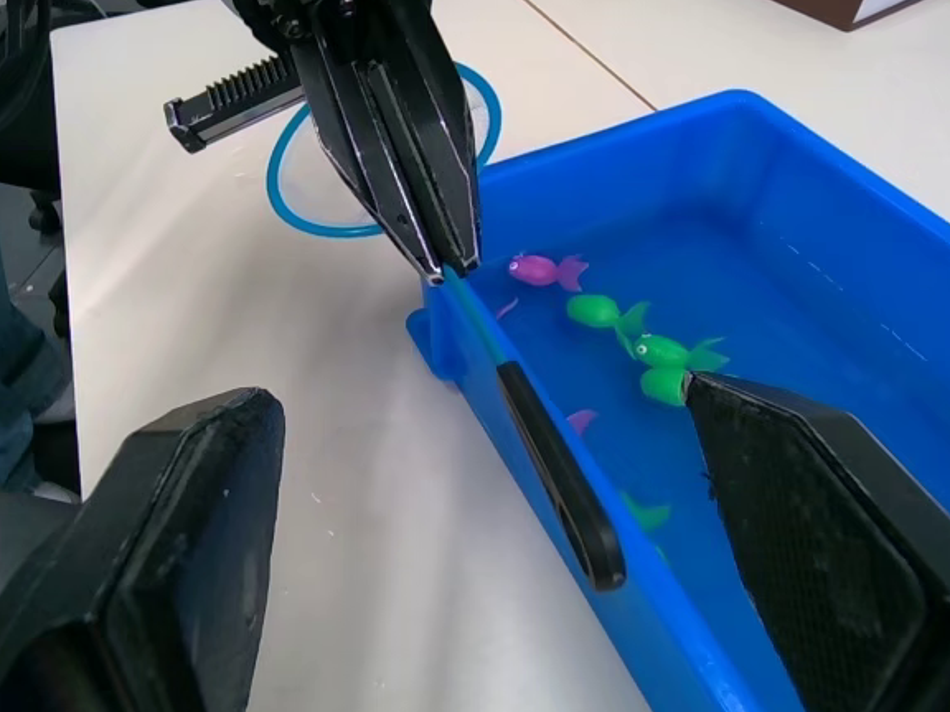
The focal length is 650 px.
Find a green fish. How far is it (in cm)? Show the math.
Position in the image: (592, 310)
Edge pixels: (572, 318), (643, 330)
Size in pixels = sqrt((643 - 572)^2 + (330 - 318)^2) = 72 px
Physical size ≈ 3.2 cm
Depth = focal length * physical size / size in pixels = 650 * 3.2 / 72 = 28.9 cm
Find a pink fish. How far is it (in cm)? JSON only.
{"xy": [533, 269], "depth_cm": 28.9}
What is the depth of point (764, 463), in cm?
7.7
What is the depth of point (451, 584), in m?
0.23
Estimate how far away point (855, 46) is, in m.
0.46
